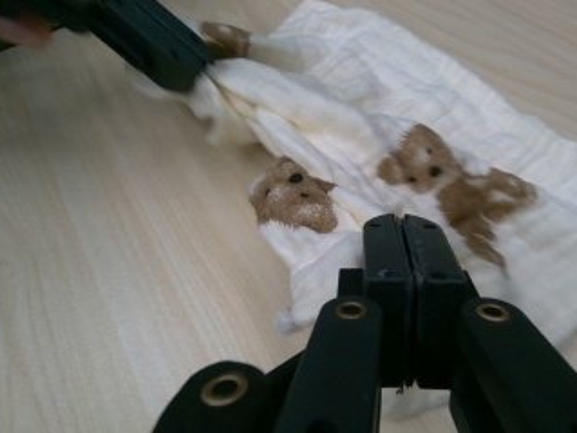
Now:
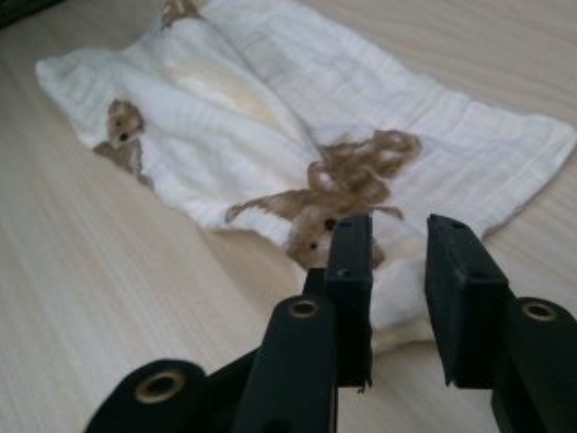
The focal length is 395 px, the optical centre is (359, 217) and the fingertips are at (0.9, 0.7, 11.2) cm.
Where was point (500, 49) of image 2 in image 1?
out of view
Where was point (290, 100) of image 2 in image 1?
[385, 127]
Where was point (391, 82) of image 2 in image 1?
[495, 120]
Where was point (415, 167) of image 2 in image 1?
[526, 217]
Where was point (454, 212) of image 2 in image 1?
[563, 277]
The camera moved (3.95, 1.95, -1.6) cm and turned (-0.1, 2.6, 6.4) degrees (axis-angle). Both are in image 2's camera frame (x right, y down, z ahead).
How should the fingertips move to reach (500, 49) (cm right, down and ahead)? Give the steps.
Match in image 1: out of view, so can't triangulate
Estimated depth ≈ 24.2 cm
Right of the camera = (x − centre x) × depth / focal length = (500 − 359) × 24.2 / 395 = 8.6 cm
Down from the camera = (y − centre y) × depth / focal length = (49 − 217) × 24.2 / 395 = -10.3 cm
From the fingertips = (right, down, depth) − fingertips = (8.6, -10.3, 24.2) − (0.9, 0.7, 11.2) = (7.7, -11.0, 13.0) cm
Between the fingers? no
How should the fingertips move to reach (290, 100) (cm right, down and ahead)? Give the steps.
Match in image 1: (385, 127)
Lens distortion: small
Without the rotation = (385, 127) rotated by (0.1, -2.6, -6.4) degrees = (357, 125)
Parallax in x = 357 − 290 = 67 px
Pixels from centre = 357 − 359 = -2 px
Depth = (focal length × move right − pixels from centre × move ahead) / parallax = (395 × 3.95 − (-2) × (-1.6)) / 67 = (1560.25 − 3.2) / 67 = 1557.05 / 67 = 23.2 cm
Right of the camera = (x − centre x) × depth / focal length = (290 − 359) × 23.2 / 395 = -4.1 cm
Down from the camera = (y − centre y) × depth / focal length = (100 − 217) × 23.2 / 395 = -6.9 cm
From the fingertips = (right, down, depth) − fingertips = (-4.1, -6.9, 23.2) − (0.9, 0.7, 11.2) = (-5.0, -7.6, 12.0) cm
Between the fingers? no
